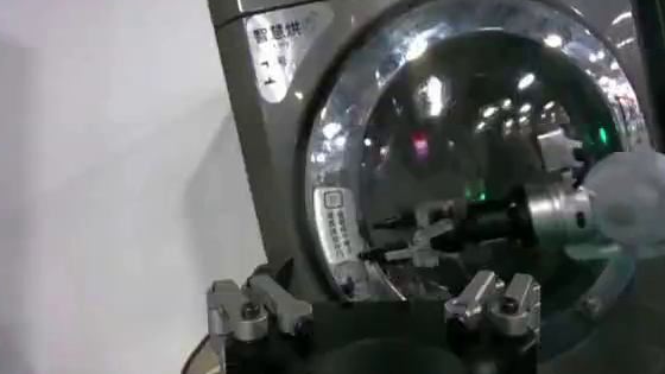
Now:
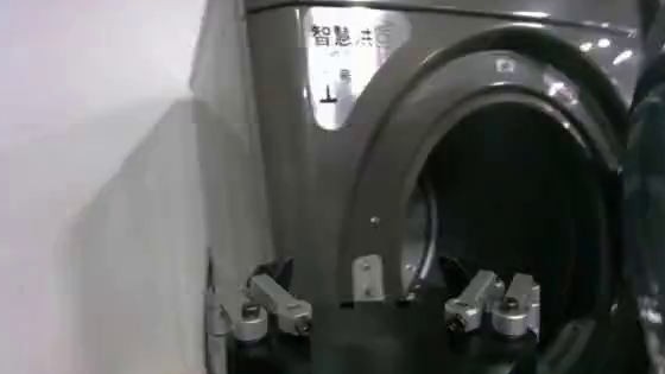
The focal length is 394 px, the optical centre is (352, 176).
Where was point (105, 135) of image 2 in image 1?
[193, 125]
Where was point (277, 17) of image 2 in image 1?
[231, 29]
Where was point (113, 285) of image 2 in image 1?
[213, 234]
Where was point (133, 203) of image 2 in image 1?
[219, 173]
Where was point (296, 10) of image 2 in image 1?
[242, 21]
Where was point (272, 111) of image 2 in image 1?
[237, 96]
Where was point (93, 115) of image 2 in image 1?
[183, 111]
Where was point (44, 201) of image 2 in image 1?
[162, 177]
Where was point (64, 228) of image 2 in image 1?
[177, 195]
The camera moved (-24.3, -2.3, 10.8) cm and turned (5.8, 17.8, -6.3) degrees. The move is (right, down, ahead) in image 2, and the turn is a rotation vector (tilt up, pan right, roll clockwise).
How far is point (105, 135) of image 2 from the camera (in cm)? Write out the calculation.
Match in image 1: (193, 125)
Lens distortion: small
With the camera's turn undone = (193, 125) rotated by (-5.8, -17.8, 6.3) degrees = (34, 131)
Shift in x = 34 - 105 = -71 px
Pixels from centre = 34 - 352 = -318 px
Depth = (focal length * move right - pixels from centre * move ahead) / shift = (394 * (-24.3) - (-318) * 10.8) / (-71) = (-9574.2 - (-3434.4)) / (-71) = -6139.8 / (-71) = 86.5 cm
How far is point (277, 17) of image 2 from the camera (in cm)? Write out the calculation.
Match in image 1: (231, 29)
Lens distortion: small
With the camera's turn undone = (231, 29) rotated by (-5.8, -17.8, 6.3) degrees = (104, 34)
Shift in x = 104 - 277 = -173 px
Pixels from centre = 104 - 352 = -248 px
Depth = (focal length * move right - pixels from centre * move ahead) / shift = (394 * (-24.3) - (-248) * 10.8) / (-173) = (-9574.2 - (-2678.4)) / (-173) = -6895.8 / (-173) = 39.9 cm
